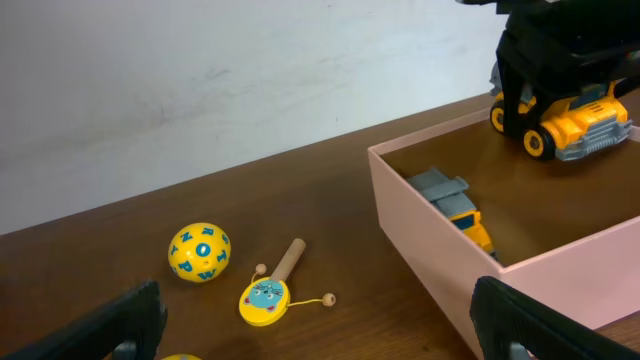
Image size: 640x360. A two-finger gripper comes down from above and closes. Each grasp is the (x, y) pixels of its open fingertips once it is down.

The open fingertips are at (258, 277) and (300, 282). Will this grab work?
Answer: No

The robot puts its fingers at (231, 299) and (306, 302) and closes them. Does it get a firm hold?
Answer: Yes

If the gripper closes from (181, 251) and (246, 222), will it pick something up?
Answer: No

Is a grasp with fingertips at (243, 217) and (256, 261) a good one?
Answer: No

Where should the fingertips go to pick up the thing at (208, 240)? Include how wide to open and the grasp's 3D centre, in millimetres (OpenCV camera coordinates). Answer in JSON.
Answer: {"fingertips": [[165, 283], [232, 229]], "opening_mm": 89, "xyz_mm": [-129, 79, 349]}

